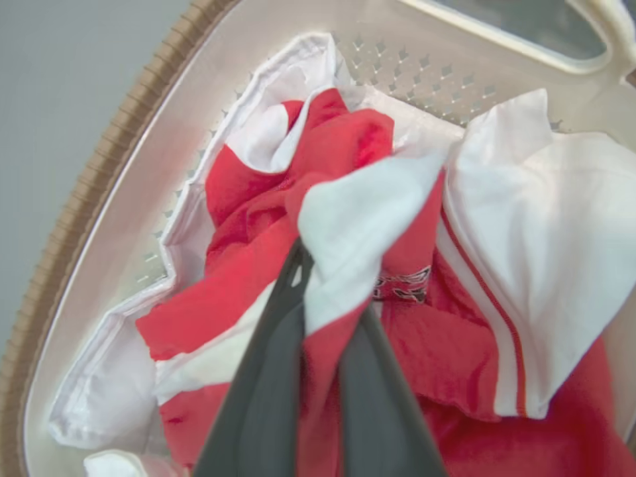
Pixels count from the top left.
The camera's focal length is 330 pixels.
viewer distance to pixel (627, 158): 0.140 m
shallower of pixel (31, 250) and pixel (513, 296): pixel (513, 296)
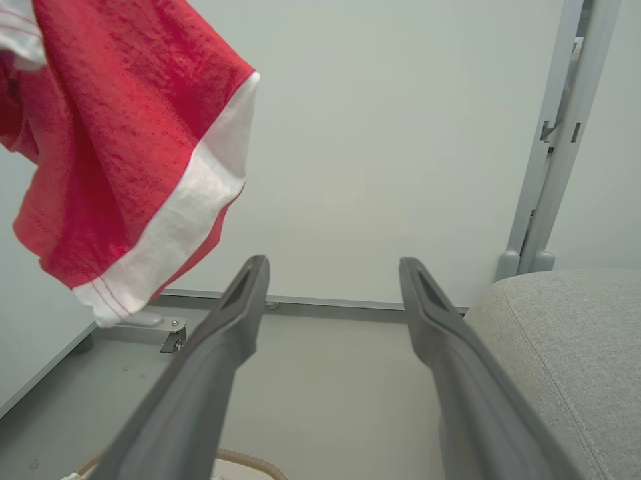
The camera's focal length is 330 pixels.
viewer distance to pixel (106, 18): 0.158 m
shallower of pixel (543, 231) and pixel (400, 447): pixel (400, 447)
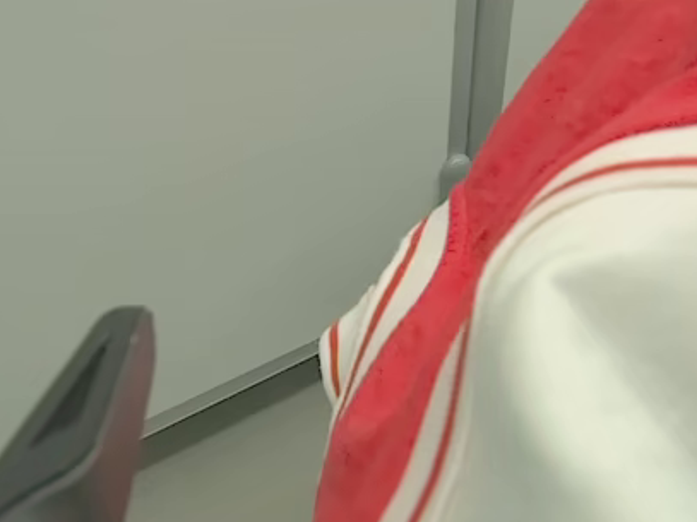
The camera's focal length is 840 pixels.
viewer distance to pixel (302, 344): 0.843 m
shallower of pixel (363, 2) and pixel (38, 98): pixel (38, 98)
